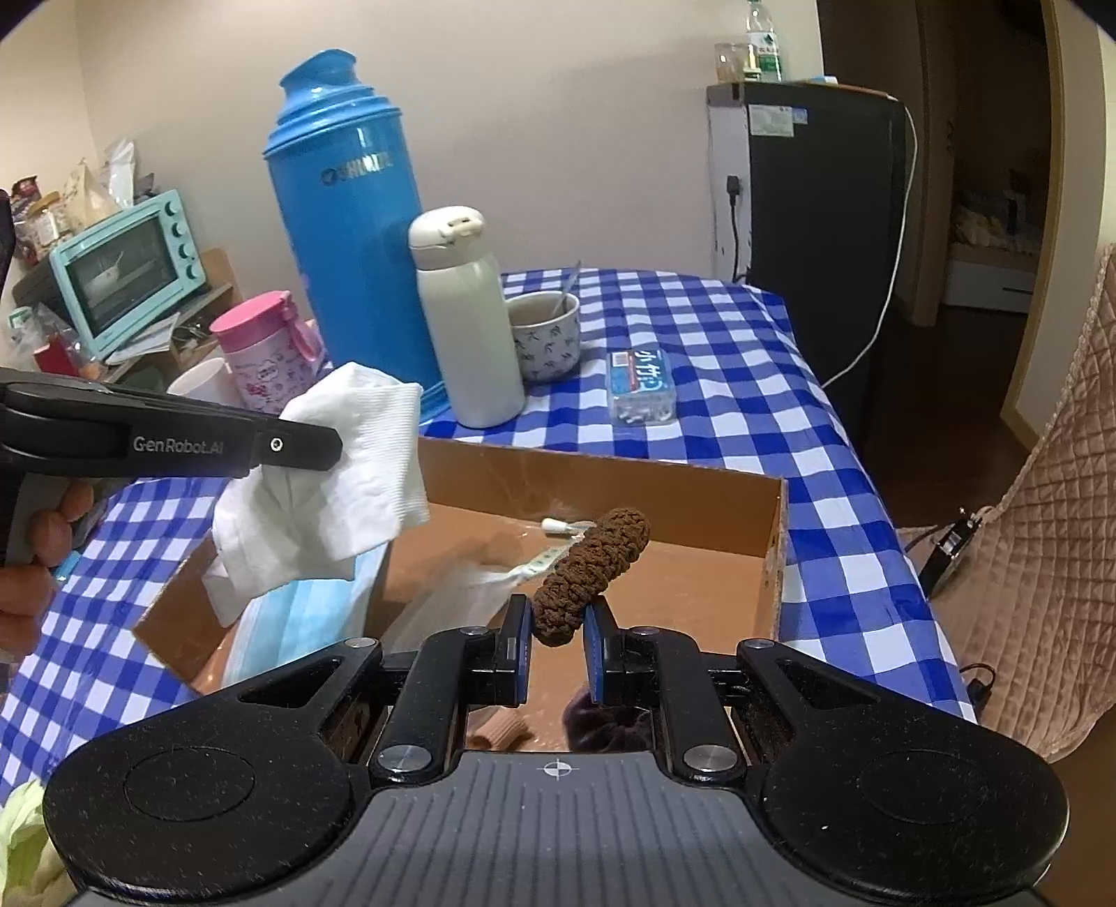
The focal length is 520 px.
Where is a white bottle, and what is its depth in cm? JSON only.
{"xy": [459, 272], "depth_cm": 36.9}
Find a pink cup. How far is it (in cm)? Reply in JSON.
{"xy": [273, 354], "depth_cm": 46.5}
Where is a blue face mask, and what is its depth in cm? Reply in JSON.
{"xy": [300, 618], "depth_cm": 30.4}
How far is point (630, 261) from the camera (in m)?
1.081
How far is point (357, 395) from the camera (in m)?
0.226
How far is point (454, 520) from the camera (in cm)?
36.5
